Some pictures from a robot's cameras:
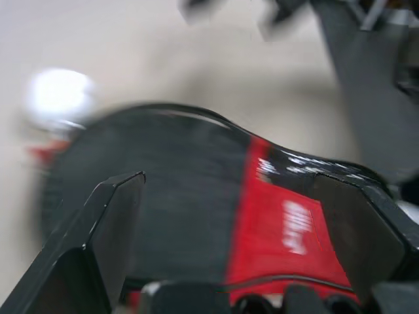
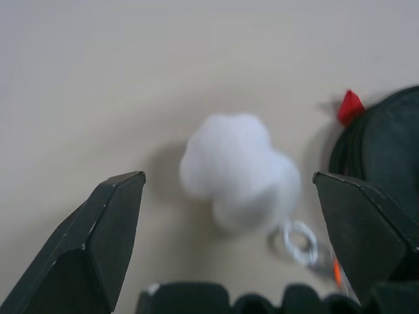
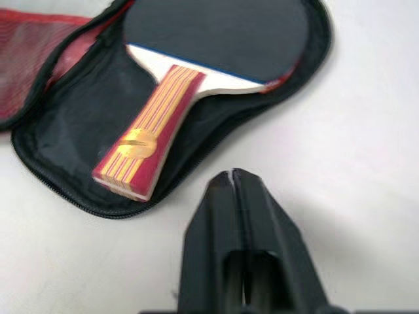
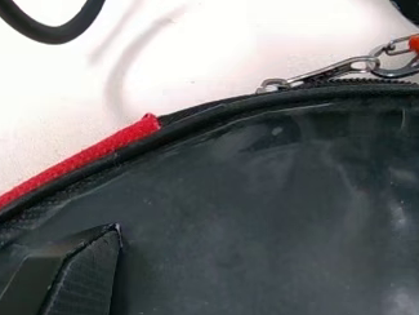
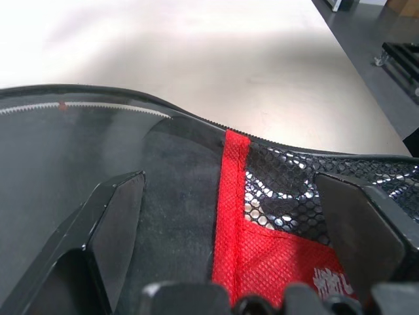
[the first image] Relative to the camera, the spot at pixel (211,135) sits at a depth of 9.5 in.
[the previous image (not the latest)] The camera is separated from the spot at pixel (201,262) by 4.0 in.
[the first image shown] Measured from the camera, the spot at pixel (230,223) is 7.9 in away.
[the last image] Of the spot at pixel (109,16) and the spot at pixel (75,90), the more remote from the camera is the spot at pixel (109,16).
